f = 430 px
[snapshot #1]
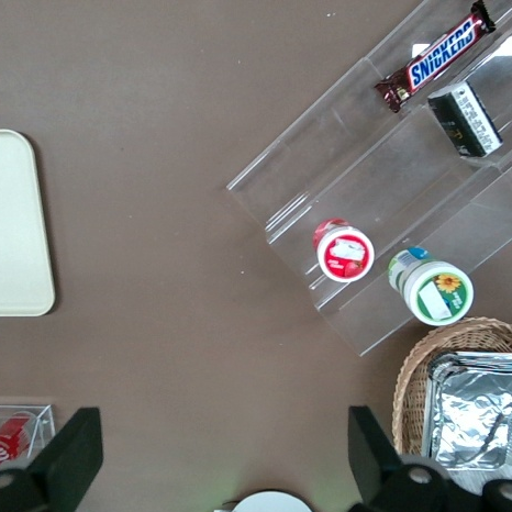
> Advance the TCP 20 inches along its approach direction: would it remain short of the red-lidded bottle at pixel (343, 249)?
Nope.
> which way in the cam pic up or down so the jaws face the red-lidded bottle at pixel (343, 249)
up
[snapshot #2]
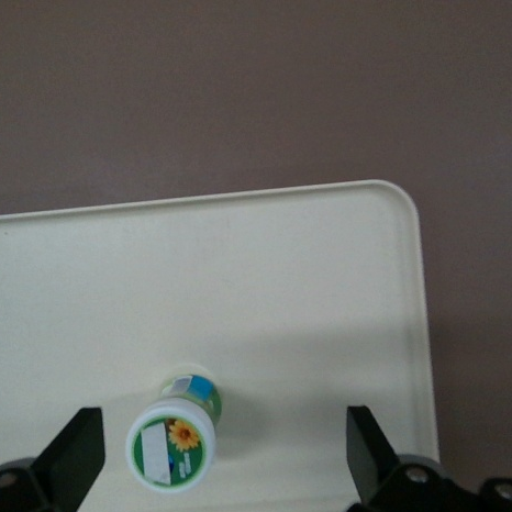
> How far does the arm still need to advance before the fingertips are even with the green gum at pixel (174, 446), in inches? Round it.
4
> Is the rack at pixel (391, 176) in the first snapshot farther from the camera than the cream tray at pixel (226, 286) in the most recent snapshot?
Yep.
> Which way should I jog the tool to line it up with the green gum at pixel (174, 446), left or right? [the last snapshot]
left
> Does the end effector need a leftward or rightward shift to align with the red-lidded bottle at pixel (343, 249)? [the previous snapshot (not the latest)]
right
